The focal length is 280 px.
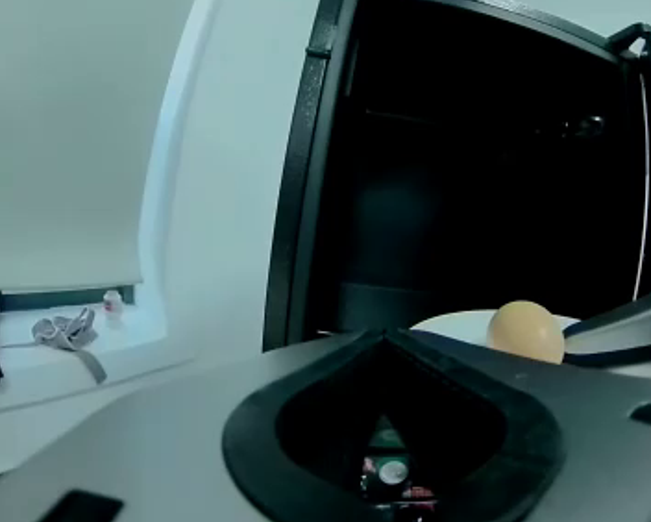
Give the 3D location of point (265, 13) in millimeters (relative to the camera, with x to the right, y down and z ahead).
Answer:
(-235, -768, 692)

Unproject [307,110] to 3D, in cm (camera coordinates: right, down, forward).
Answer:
(-1.7, -11.6, 20.1)

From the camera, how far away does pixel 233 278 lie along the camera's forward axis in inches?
35.69

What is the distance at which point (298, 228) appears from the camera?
21.8 cm

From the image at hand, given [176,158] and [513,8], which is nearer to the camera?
[513,8]

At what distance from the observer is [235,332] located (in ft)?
3.152

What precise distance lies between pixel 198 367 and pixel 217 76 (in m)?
0.863

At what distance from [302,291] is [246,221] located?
71.7 cm

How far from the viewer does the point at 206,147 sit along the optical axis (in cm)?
72.0

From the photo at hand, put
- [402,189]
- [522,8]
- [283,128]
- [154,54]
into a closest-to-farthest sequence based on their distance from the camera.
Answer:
[522,8], [402,189], [154,54], [283,128]

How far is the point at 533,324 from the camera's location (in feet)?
0.433

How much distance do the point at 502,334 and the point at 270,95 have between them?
940 millimetres

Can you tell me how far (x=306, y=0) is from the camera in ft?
2.587

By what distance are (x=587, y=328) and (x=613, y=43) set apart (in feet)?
1.037

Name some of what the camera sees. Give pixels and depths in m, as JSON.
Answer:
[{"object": "bun", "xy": [526, 330], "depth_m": 0.133}]

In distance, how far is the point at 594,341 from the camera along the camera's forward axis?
0.122m

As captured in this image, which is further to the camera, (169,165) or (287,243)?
(169,165)

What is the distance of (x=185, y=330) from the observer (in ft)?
2.724
